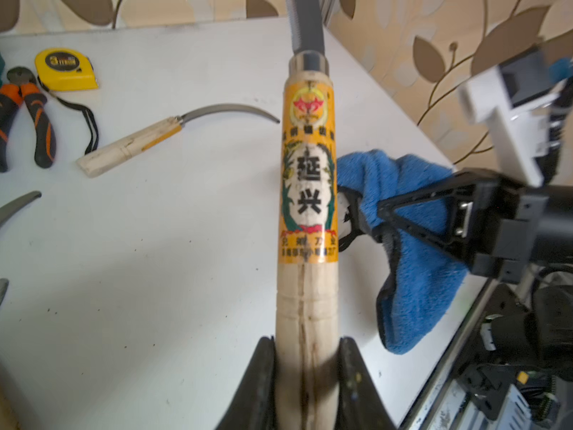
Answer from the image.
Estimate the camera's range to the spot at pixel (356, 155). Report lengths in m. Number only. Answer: 0.240
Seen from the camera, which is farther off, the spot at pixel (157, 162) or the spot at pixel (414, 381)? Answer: spot at pixel (157, 162)
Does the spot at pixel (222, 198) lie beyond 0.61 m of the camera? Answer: No
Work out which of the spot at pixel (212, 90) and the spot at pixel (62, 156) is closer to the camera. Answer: spot at pixel (62, 156)
